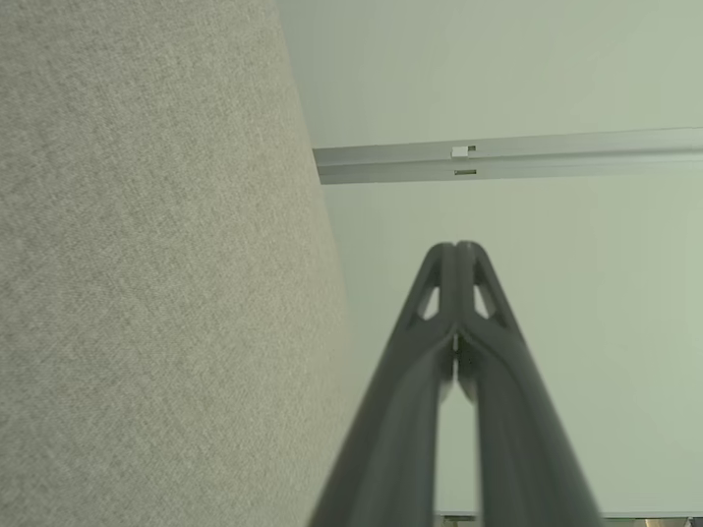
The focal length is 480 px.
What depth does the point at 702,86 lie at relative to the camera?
21.18 inches

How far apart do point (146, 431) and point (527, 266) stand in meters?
0.673

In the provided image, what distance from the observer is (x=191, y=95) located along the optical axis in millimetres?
247

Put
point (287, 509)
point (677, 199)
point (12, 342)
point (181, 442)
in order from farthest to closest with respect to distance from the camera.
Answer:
point (677, 199) > point (287, 509) > point (181, 442) > point (12, 342)

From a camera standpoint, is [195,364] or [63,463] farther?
[195,364]

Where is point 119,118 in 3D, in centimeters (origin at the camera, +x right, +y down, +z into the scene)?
(-9.1, -5.8, 20.4)

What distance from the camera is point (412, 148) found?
712 millimetres

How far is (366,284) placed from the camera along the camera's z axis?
89.7 cm

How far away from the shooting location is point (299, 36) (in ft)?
2.161

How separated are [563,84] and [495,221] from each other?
237 mm

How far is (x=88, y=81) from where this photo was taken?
189mm

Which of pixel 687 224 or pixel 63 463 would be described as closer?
pixel 63 463

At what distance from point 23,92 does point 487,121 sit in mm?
593

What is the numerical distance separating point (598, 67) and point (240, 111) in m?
0.499

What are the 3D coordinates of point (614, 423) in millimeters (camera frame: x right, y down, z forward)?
(545, 337, 940)

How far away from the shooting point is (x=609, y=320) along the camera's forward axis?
2.602ft

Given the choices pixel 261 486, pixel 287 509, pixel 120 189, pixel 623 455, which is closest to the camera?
pixel 120 189

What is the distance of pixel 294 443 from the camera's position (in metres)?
0.359

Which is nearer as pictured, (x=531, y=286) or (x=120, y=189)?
(x=120, y=189)

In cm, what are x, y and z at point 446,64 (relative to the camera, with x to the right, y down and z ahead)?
(12.9, -27.3, 62.6)

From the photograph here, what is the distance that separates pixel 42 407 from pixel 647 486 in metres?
1.251

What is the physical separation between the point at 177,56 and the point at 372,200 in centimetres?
56.4

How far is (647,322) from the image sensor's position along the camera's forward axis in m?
0.776
